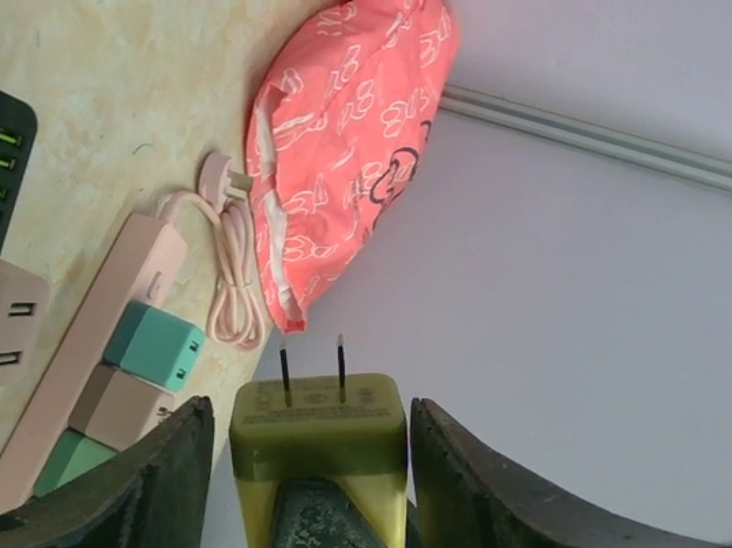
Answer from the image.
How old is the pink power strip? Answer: I can't tell the power strip's age from the photo.
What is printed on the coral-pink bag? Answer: It has white outline drawings and lettering, plus a dark design near one side.
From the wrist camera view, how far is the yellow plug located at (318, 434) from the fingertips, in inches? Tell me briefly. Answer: The distance separating the yellow plug located at (318, 434) from the fingertips is 0.8 inches.
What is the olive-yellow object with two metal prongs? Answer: It is a plug-in power adapter.
